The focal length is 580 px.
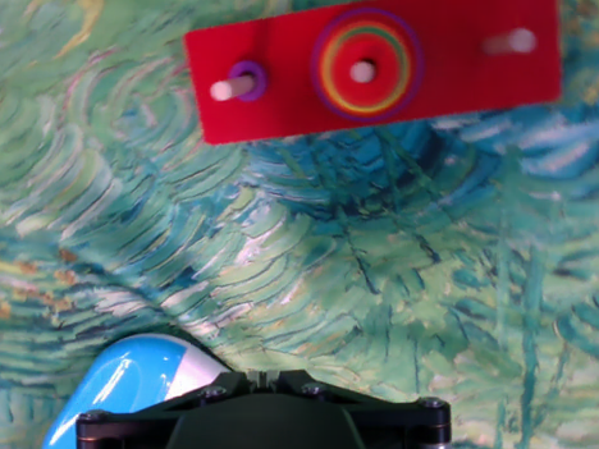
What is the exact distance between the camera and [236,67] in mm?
291

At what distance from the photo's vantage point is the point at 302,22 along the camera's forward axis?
289mm

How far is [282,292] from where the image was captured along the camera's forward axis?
13.64 inches

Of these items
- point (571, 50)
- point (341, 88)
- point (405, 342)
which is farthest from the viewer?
point (405, 342)

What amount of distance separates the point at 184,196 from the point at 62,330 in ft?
0.42

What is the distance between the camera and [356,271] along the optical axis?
1.106 ft

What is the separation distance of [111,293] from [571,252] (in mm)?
269

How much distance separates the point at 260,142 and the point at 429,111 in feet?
0.30

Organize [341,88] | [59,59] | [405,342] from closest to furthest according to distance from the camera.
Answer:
[341,88], [59,59], [405,342]

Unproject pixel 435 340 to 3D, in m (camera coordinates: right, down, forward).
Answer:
(0.080, 0.068, 0.344)

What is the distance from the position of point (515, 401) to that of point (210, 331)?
18.6 centimetres

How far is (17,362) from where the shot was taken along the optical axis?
381 mm

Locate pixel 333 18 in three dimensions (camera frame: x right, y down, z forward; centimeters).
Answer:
(1.6, -10.0, 28.5)

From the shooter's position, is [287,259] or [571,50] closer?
[571,50]

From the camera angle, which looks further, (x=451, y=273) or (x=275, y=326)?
(x=275, y=326)

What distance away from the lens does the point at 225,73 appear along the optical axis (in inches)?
11.78

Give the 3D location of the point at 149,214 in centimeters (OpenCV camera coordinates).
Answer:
(-9.0, -0.6, 34.1)

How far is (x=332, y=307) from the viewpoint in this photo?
34.6cm

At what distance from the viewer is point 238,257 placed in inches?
13.51

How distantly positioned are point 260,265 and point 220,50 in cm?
12.4

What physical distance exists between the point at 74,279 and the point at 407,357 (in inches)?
8.34

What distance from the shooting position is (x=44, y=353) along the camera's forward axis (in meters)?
0.38

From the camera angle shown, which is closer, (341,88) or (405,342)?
(341,88)
